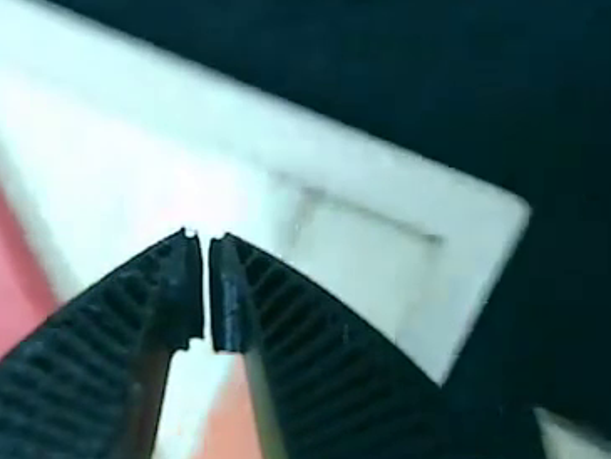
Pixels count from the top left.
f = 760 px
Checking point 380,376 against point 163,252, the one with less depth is point 380,376.
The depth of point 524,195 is 13.7 cm.
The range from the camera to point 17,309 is 13.9 cm.
